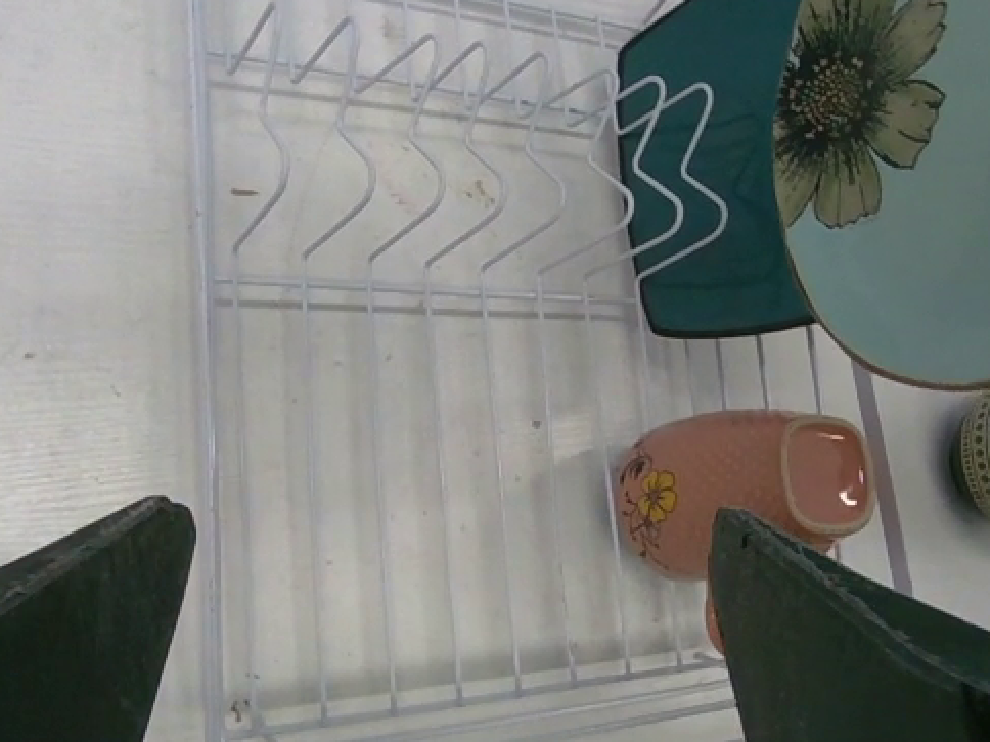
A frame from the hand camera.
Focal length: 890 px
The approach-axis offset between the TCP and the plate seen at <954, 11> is twenty centimetres.
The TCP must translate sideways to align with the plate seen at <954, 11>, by sixteen centimetres to the right.
